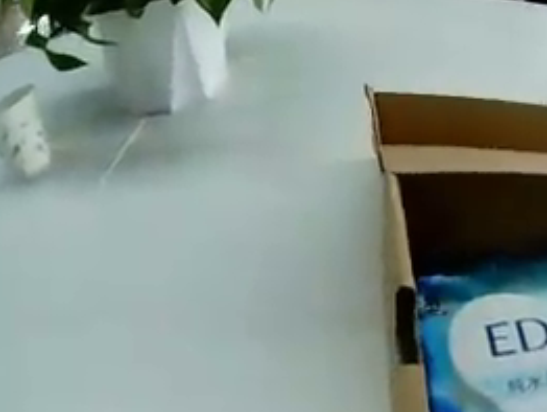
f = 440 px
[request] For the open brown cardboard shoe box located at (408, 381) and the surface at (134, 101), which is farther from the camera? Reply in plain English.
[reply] The surface at (134, 101) lies farther out.
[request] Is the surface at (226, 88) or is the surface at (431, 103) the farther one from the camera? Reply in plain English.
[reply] the surface at (226, 88)
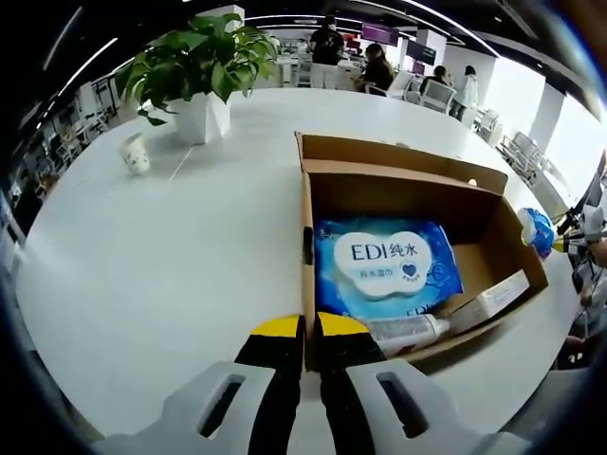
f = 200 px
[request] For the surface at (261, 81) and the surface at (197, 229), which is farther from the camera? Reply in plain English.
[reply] The surface at (261, 81) lies farther out.
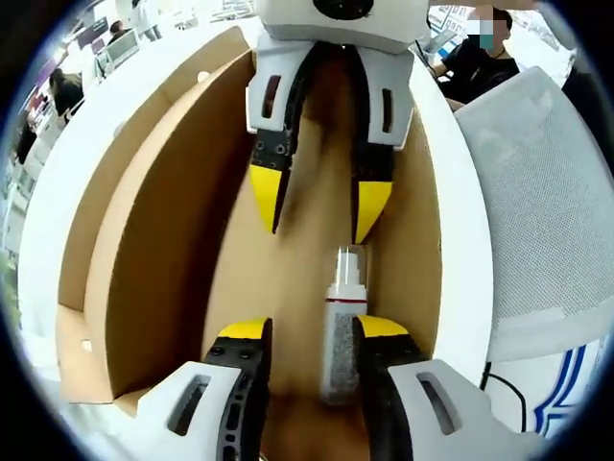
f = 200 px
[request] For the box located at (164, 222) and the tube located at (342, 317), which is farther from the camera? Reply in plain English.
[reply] The tube lies farther out.
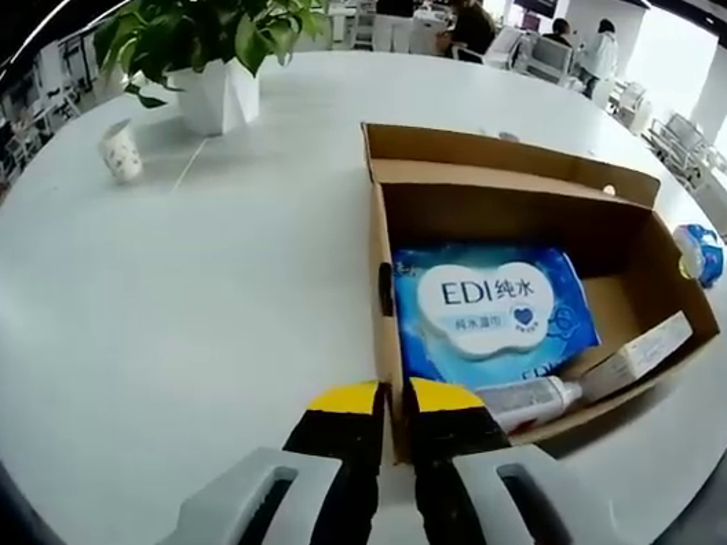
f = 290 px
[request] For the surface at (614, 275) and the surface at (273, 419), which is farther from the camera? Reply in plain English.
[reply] The surface at (614, 275) lies farther out.
